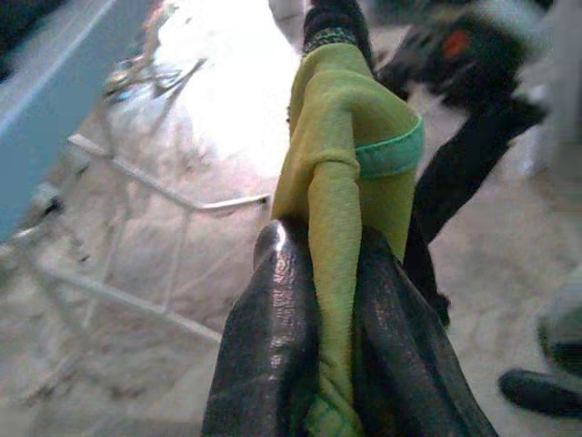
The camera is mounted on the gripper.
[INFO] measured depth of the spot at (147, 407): 853 millimeters
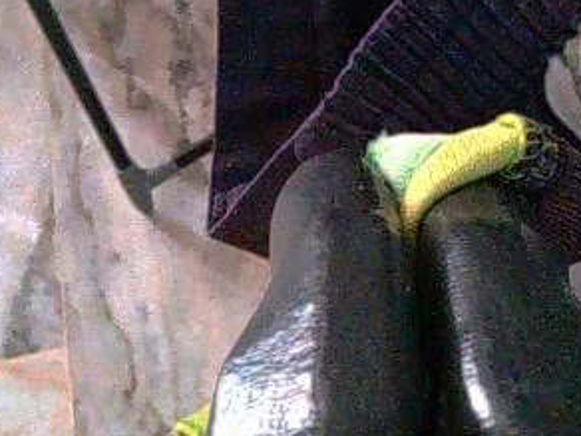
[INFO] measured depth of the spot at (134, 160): 890 millimeters
